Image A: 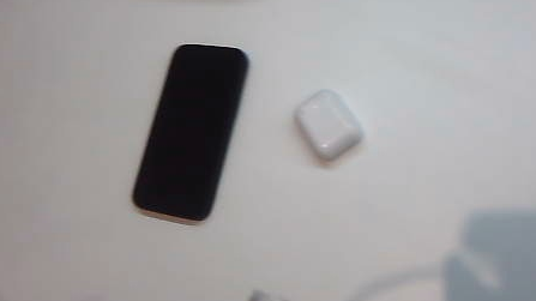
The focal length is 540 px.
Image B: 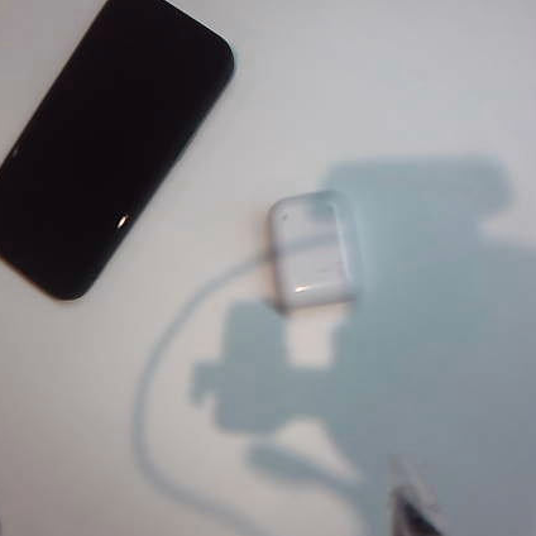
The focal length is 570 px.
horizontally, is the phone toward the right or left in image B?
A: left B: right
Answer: A
